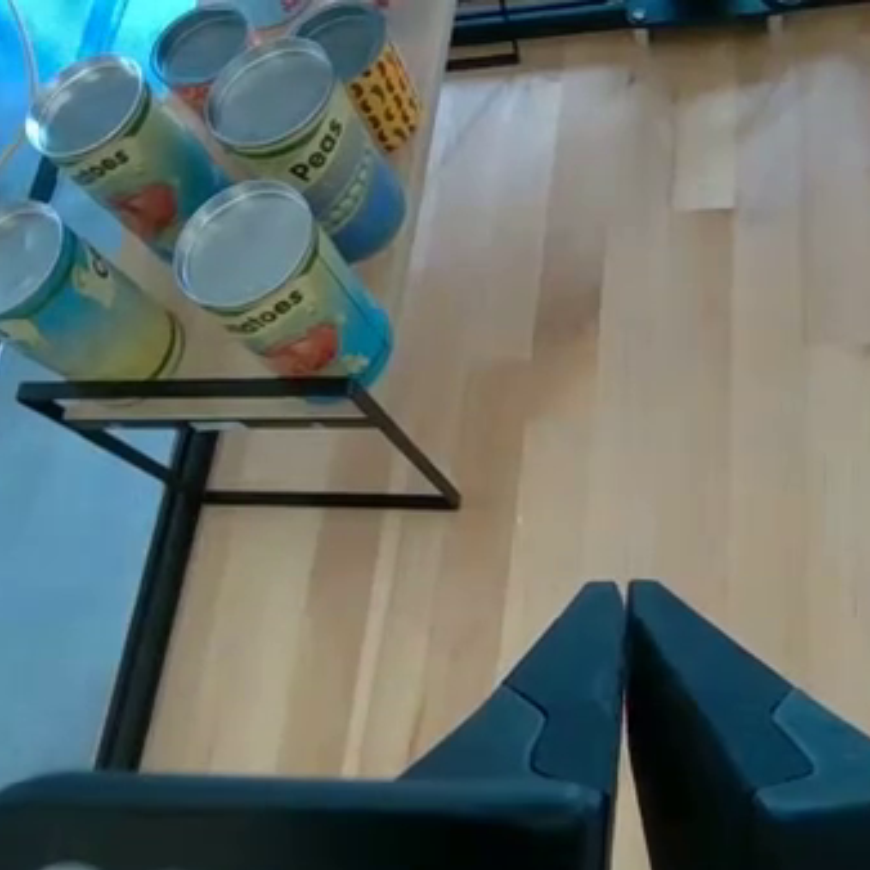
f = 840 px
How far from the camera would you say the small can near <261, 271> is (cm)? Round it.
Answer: 37 cm.
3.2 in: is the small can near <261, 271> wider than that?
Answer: No.
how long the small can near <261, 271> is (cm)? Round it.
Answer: 11 cm.
